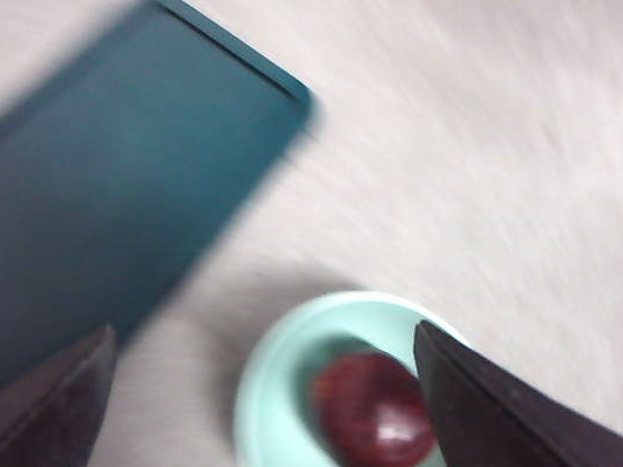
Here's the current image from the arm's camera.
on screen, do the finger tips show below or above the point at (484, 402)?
Above
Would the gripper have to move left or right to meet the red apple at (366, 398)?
Right
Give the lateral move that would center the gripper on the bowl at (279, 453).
0.6 cm right
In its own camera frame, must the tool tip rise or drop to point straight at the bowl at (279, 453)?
Down
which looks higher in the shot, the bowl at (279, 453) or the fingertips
The fingertips
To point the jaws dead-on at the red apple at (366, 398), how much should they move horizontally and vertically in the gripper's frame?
4.4 cm right / 9.4 cm down
